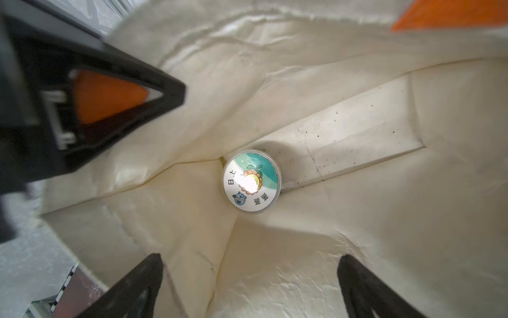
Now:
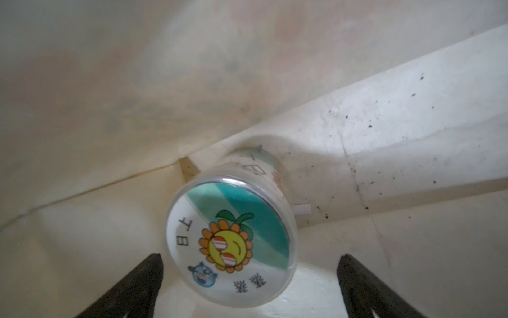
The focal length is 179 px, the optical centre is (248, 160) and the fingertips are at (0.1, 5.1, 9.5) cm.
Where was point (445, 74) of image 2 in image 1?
[346, 111]
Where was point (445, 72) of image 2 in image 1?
[346, 110]
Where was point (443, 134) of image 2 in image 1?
[350, 138]
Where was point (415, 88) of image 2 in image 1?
[335, 117]
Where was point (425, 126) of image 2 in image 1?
[342, 134]
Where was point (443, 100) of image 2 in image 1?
[347, 122]
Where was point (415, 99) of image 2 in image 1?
[336, 122]
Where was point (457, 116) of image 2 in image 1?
[354, 129]
